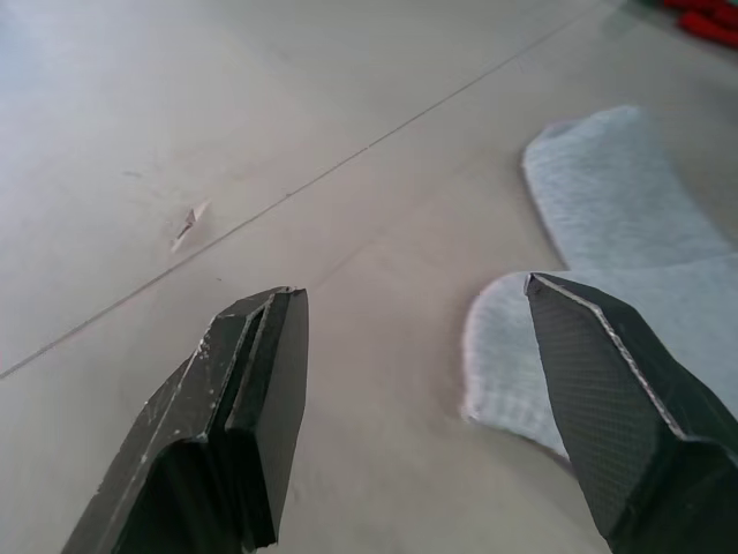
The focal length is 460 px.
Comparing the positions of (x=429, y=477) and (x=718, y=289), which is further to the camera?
(x=718, y=289)

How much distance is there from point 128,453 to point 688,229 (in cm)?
23.2

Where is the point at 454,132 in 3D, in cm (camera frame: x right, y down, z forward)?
(4.5, -7.6, 24.0)

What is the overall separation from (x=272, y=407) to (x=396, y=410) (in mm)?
80

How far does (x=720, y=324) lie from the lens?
0.17 meters

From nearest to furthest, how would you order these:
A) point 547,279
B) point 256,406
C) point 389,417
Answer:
1. point 256,406
2. point 547,279
3. point 389,417

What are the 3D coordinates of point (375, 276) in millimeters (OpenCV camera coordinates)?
(2, 0, 174)

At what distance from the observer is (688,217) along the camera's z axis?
0.21 meters

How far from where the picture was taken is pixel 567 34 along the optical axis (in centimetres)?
33.3

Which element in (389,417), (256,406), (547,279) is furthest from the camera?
(389,417)

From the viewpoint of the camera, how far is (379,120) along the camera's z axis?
9.52 inches

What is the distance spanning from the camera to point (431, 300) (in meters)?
0.17

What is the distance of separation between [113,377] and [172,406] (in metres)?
0.10

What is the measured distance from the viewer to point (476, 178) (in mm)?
217

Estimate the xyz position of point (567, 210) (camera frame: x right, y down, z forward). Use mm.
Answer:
(90, -29, 206)

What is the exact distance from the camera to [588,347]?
0.08 meters

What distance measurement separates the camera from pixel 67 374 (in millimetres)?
140

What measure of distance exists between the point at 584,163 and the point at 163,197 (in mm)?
200

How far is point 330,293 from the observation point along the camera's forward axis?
0.17 meters

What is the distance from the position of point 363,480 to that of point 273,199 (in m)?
0.12

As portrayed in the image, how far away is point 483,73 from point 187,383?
27.9 centimetres

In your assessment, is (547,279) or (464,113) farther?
(464,113)

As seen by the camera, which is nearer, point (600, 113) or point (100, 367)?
point (100, 367)
